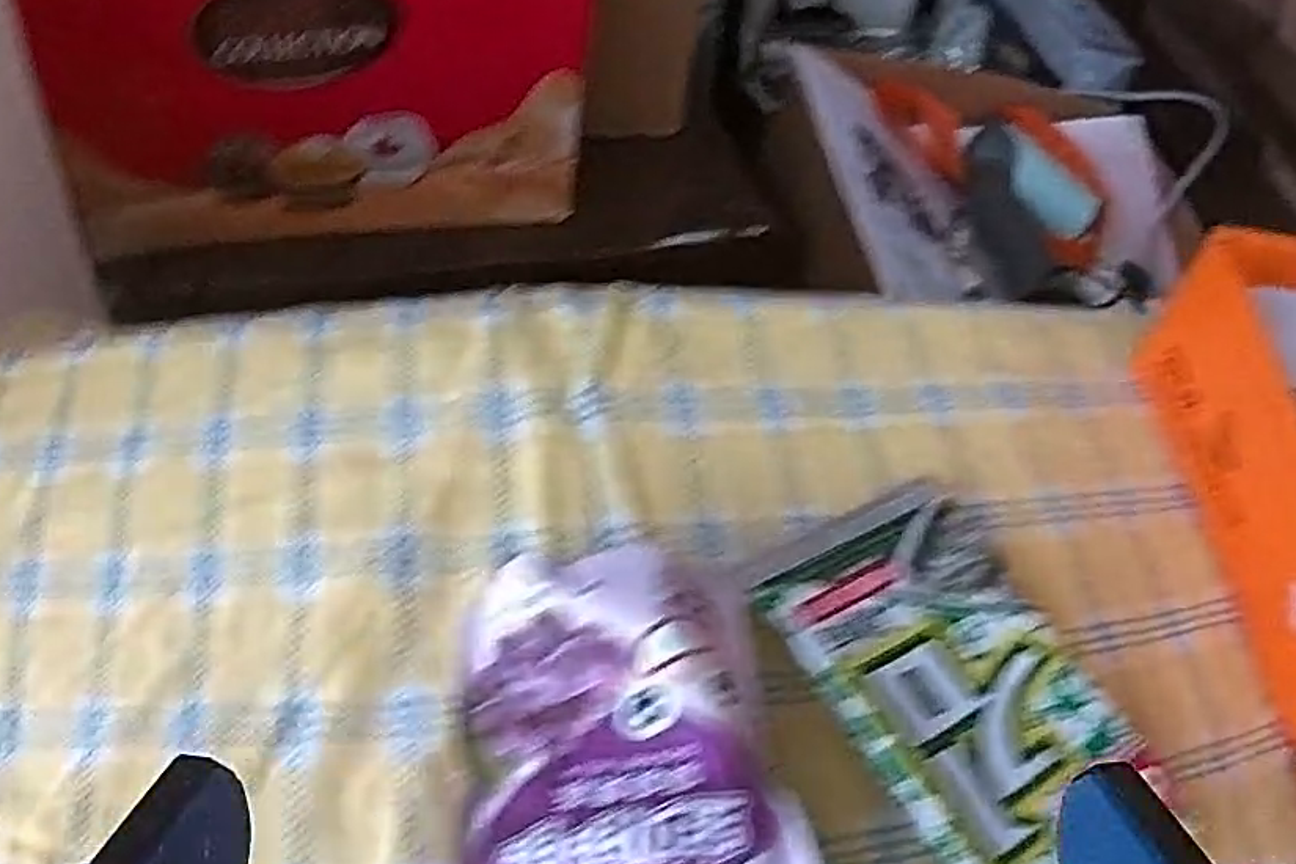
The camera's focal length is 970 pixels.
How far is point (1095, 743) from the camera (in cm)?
23.5
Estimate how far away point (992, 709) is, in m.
0.239
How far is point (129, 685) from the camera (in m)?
0.226
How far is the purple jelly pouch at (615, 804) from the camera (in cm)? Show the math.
Real span ≈ 6.4 cm
Edges: (469, 823), (768, 785)
Span in the image = √((768 − 469)² + (823 − 785)²) = 301 px
Depth = focal length × real span / span in the image = 970 × 6.4 / 301 = 20.6 cm
